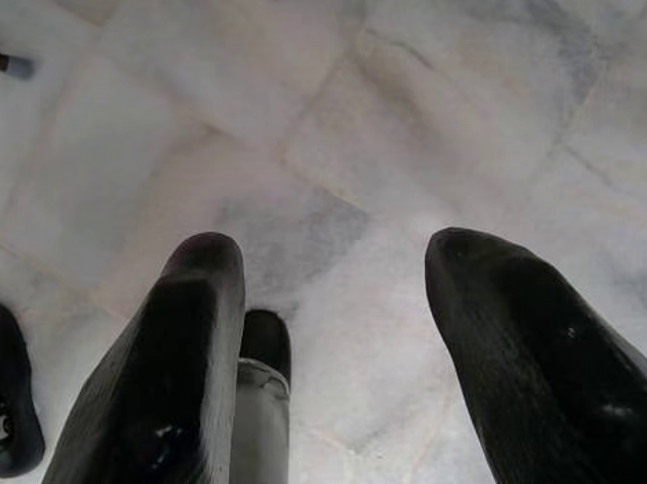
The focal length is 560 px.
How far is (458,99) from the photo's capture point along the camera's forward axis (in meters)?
0.689

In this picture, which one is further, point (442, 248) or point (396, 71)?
point (396, 71)

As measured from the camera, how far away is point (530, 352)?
6.8 centimetres

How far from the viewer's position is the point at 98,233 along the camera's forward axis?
2.134 feet

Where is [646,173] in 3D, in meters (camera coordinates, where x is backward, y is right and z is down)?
(-0.699, 0.387, -0.084)

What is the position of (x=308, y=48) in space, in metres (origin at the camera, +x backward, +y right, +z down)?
(-0.681, -0.019, -0.239)

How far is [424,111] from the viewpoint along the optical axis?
686 mm

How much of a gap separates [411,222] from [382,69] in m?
0.192

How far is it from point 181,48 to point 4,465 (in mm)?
517

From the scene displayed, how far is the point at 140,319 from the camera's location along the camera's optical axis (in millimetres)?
69

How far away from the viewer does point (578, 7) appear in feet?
2.321

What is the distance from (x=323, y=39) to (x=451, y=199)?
252mm

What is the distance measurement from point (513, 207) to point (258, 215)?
1.001 feet

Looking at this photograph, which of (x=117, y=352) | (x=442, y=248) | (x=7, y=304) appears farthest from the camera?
(x=7, y=304)

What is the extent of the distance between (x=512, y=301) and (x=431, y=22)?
0.688 m

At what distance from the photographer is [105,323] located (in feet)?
2.115

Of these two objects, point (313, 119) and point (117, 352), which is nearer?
point (117, 352)

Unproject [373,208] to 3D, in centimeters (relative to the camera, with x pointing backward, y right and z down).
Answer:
(-67.5, 5.8, -4.0)

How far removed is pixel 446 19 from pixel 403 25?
54mm

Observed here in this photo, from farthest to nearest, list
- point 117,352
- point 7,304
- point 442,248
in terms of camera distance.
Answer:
point 7,304 > point 442,248 > point 117,352

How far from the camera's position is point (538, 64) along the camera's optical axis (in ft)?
2.292

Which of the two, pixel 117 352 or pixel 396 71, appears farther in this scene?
pixel 396 71

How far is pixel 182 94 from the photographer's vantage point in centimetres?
66.8
